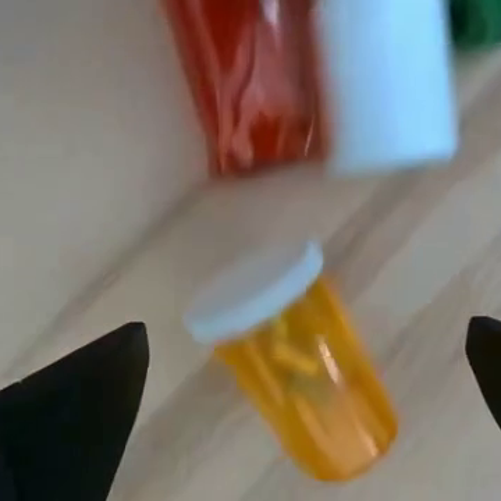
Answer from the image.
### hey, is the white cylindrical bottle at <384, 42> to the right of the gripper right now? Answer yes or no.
yes

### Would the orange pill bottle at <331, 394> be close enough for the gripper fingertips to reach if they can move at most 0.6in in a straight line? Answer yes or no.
no

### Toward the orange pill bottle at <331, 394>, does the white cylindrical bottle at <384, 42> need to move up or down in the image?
down

